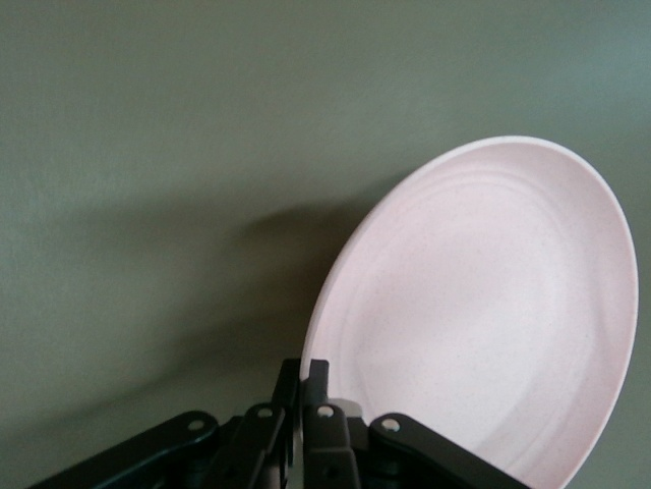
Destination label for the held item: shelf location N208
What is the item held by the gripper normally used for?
Serving food
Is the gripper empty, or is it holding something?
Holding something
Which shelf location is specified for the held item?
The specified shelf location is N208.
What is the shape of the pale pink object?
The pale pink object is round.
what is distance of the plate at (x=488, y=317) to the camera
0.207 m
